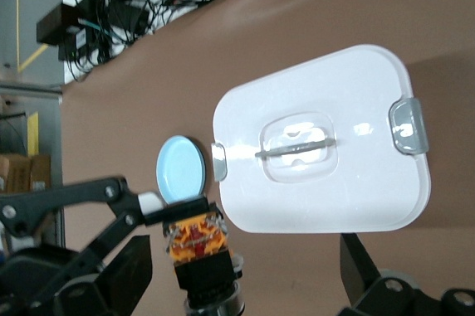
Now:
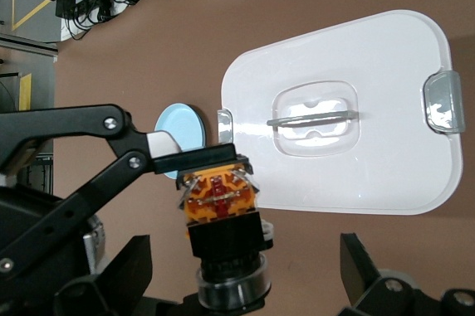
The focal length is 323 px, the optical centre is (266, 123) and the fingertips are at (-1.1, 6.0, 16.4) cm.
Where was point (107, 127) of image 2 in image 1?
[107, 195]
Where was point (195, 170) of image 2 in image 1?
[176, 221]
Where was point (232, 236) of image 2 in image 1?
[209, 271]
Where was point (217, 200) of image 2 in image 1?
[195, 243]
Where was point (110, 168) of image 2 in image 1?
[111, 227]
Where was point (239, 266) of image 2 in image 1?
[216, 294]
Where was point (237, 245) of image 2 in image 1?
[212, 278]
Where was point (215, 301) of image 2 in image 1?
out of view
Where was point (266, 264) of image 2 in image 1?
[239, 290]
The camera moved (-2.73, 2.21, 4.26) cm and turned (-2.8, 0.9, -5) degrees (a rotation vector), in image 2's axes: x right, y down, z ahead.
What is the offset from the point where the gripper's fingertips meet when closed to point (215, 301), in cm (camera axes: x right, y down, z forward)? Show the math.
In image 1: out of view, so can't triangulate
Estimated depth: about 16.6 cm
Right of the camera: about -2.7 cm
Down from the camera: about 9.3 cm
Offset = (right, down, depth) - fingertips = (-2.7, 9.3, 16.6) - (-1.1, 6.0, 16.4) = (-1.6, 3.3, 0.2) cm
Would closing now pinch that exact spot? no
